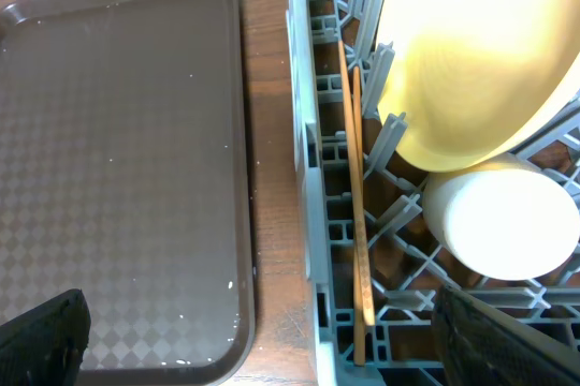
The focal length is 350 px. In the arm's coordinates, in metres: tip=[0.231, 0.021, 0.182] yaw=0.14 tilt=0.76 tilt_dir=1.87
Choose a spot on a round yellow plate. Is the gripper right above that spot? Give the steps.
Round yellow plate: pixel (481, 74)
Going straight down, the gripper lands at: (290, 312)
Offset right in the image ≈ 0.122 m
Offset up in the image ≈ 0.135 m
Image right, in the arm's axes = (cos(yaw), sin(yaw)) = (cos(0.14), sin(0.14)) = (0.990, 0.140)
Image up, in the arm's axes = (-sin(yaw), cos(yaw)) = (-0.140, 0.990)
Move = offset right × image right + offset up × image up = 0.122 × (0.990, 0.140) + 0.135 × (-0.140, 0.990) = (0.102, 0.151) m
Target = tip + move = (0.231, 0.021) + (0.102, 0.151) = (0.333, 0.172) m
Distance to move = √(0.102² + 0.151²) = 0.182 m
Lined up (within 0.02 m)? 0.182 ≥ 0.02, so no
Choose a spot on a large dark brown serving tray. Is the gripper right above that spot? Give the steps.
Large dark brown serving tray: pixel (106, 161)
Going straight down, the gripper lands at: (290, 312)
Offset right in the image ≈ -0.174 m
Offset up in the image ≈ 0.136 m
Image right, in the arm's axes = (cos(yaw), sin(yaw)) = (cos(0.14), sin(0.14)) = (0.990, 0.140)
Image up, in the arm's axes = (-sin(yaw), cos(yaw)) = (-0.140, 0.990)
Move = offset right × image right + offset up × image up = -0.174 × (0.990, 0.140) + 0.136 × (-0.140, 0.990) = (-0.191, 0.110) m
Target = tip + move = (0.231, 0.021) + (-0.191, 0.110) = (0.040, 0.131) m
Distance to move = √((-0.191)² + 0.110²) = 0.220 m
Lined up (within 0.02 m)? 0.220 ≥ 0.02, so no
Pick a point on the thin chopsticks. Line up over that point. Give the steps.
Thin chopsticks: pixel (356, 214)
Going straight down, the gripper lands at: (290, 312)
Offset right in the image ≈ 0.052 m
Offset up in the image ≈ 0.070 m
Image right, in the arm's axes = (cos(yaw), sin(yaw)) = (cos(0.14), sin(0.14)) = (0.990, 0.140)
Image up, in the arm's axes = (-sin(yaw), cos(yaw)) = (-0.140, 0.990)
Move = offset right × image right + offset up × image up = 0.052 × (0.990, 0.140) + 0.070 × (-0.140, 0.990) = (0.042, 0.077) m
Target = tip + move = (0.231, 0.021) + (0.042, 0.077) = (0.273, 0.098) m
Distance to move = √(0.042² + 0.077²) = 0.088 m
Lined up before the move (within 0.02 m)? 0.088 ≥ 0.02, so no
